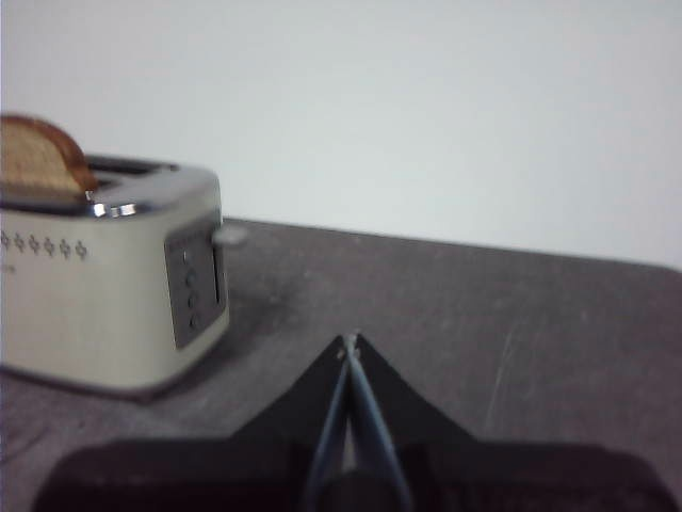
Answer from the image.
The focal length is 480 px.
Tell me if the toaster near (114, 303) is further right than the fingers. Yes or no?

no

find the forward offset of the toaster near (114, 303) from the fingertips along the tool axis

Around 0.225 m to go.

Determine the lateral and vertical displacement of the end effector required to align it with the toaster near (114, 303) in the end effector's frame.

It's 0.179 m to the left and 0.096 m down in the gripper's frame.

